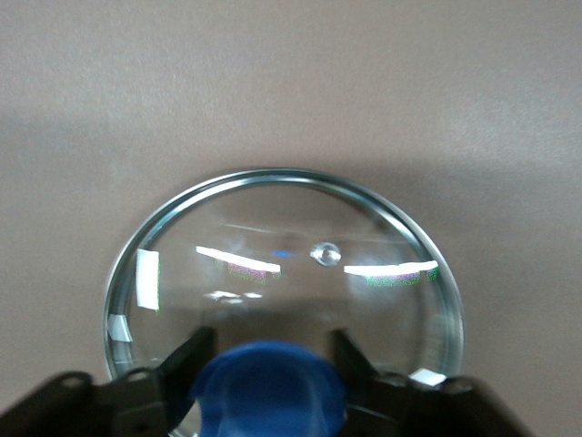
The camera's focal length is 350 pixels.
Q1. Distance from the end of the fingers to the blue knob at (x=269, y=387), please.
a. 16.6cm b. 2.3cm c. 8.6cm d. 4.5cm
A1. d.

